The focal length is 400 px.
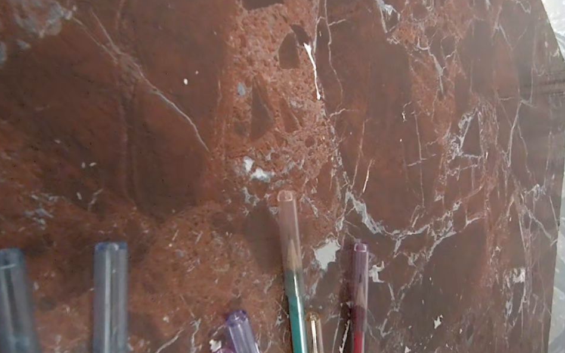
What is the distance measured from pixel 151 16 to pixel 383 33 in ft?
0.522

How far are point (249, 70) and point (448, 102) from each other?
20.8 cm

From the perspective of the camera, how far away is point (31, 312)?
0.376 ft

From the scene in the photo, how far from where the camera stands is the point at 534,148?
513mm

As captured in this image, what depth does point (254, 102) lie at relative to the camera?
0.180m

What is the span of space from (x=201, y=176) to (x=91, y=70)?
0.052m

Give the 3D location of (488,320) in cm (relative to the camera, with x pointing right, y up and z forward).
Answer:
(20.9, -13.7, 39.9)

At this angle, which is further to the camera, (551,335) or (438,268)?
(551,335)

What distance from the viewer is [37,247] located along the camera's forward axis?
0.120 meters

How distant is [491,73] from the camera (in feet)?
1.298

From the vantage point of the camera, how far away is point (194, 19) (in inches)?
6.24

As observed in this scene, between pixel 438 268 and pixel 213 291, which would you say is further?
pixel 438 268

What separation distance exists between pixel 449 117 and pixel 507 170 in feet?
0.521

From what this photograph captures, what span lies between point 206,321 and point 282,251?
4.7 centimetres

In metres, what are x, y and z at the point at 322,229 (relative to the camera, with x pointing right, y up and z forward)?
(0.021, -0.027, 0.214)

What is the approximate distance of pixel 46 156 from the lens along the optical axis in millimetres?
122

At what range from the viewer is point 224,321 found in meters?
0.167

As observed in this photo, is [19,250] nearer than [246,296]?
Yes

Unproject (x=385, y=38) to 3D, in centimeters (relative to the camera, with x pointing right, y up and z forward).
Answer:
(6.6, 8.2, 25.7)

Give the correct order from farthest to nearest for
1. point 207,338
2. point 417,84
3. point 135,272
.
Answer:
point 417,84 > point 207,338 > point 135,272

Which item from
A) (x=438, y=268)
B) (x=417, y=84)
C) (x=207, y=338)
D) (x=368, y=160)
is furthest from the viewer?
(x=438, y=268)

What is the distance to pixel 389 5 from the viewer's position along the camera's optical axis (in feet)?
0.853

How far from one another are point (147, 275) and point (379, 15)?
0.198 meters
